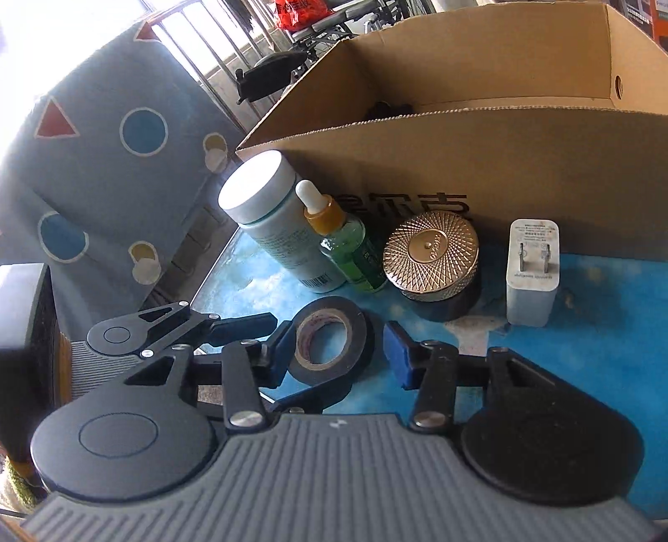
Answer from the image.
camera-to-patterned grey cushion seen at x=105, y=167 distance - 0.940 m.
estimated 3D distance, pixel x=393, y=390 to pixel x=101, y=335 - 0.178 m.
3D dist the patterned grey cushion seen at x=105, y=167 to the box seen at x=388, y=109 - 1.165 m.
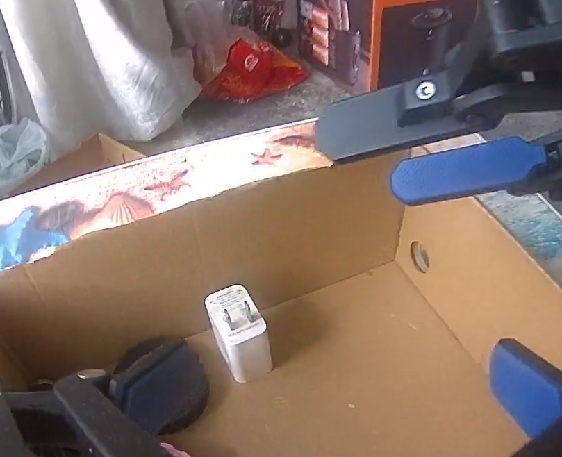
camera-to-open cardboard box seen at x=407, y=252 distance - 0.374 m.
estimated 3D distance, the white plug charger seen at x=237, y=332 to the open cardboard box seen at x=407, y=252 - 0.144 m.
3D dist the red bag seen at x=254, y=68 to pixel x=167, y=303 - 1.221 m.
